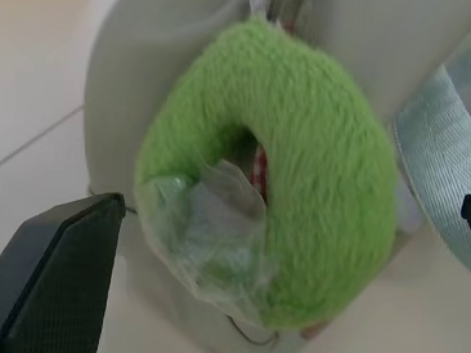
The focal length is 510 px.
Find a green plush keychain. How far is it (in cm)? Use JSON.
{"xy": [259, 84], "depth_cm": 9.3}
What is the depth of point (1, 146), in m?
0.276
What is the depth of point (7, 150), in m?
0.275
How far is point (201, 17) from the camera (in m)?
0.121
